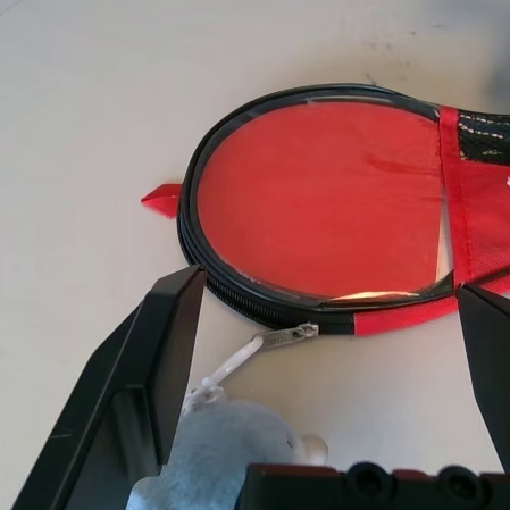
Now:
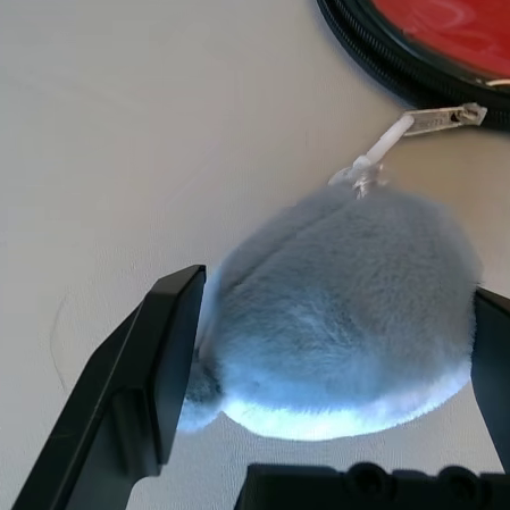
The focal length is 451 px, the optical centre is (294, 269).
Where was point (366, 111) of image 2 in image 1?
[243, 347]
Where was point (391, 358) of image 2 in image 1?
out of view
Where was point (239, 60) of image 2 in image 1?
hidden
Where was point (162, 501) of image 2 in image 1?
out of view
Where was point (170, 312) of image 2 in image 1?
on the gripper
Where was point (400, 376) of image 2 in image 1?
out of view
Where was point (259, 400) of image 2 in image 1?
out of view
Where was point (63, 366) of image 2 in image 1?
out of view
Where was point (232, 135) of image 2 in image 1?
hidden
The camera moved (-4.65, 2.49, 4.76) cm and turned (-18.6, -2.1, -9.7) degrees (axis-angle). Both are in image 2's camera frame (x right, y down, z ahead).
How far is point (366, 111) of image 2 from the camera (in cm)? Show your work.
Same point in image 1: (243, 347)
Lens distortion: small
With the camera's turn undone = (243, 347) rotated by (18.6, 2.1, 9.7) degrees = (260, 192)
Shift in x = 260 − 366 = -106 px
Pixels from centre = 260 − 294 = -34 px
Depth = (focal length × move right − pixels from centre × move ahead) / shift = (451 × (-4.65) − (-34) × 4.76) / (-106) = (-2097.15 − (-161.84)) / (-106) = -1935.31 / (-106) = 18.3 cm
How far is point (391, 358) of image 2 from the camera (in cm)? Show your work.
Same point in image 1: out of view, so can't triangulate
Depth ≈ 10.9 cm
